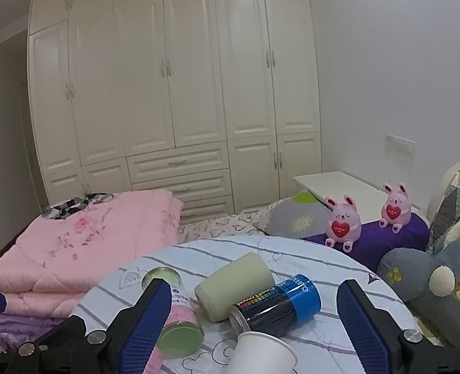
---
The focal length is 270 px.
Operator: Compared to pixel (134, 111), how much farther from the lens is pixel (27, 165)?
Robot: roughly 0.98 m
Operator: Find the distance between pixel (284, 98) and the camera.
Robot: roughly 1.99 m
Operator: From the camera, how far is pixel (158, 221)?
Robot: roughly 1.21 m
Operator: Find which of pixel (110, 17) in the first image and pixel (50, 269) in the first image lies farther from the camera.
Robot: pixel (110, 17) in the first image
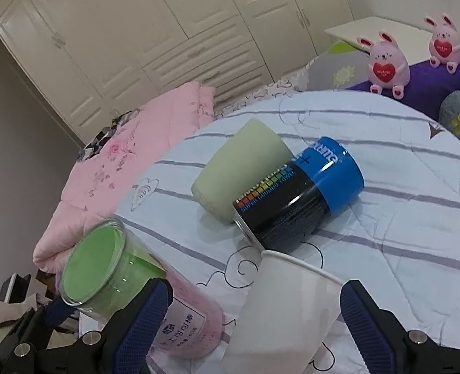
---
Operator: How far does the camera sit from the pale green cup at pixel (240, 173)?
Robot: roughly 0.26 m
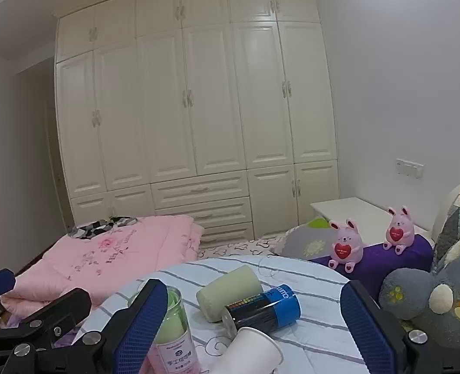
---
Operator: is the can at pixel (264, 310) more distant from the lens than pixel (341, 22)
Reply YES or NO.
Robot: NO
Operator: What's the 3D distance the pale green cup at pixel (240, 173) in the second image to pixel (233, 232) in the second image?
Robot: roughly 0.07 m
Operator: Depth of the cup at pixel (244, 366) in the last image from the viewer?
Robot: roughly 0.25 m
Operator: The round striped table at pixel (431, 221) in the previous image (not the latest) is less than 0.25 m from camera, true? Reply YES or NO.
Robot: YES
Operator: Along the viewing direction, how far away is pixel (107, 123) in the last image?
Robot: roughly 1.98 m
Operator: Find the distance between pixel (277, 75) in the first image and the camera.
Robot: roughly 1.93 m
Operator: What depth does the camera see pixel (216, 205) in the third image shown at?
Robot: roughly 2.14 m
